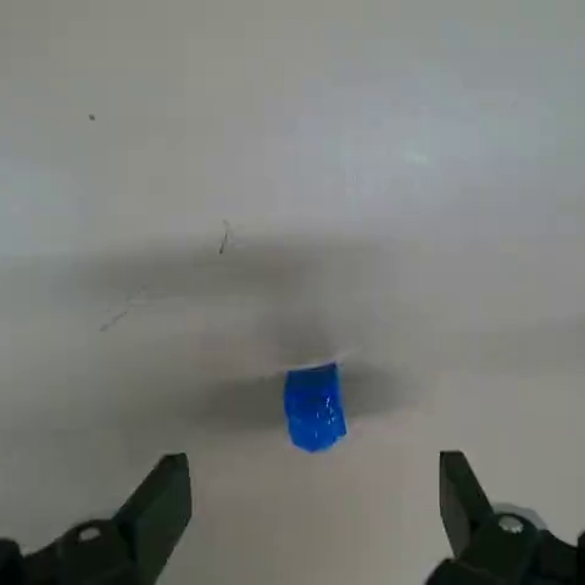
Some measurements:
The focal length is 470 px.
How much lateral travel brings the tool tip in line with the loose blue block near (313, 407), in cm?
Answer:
It's 0.8 cm to the left.
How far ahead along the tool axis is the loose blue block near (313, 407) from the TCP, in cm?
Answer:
Approximately 9.1 cm.
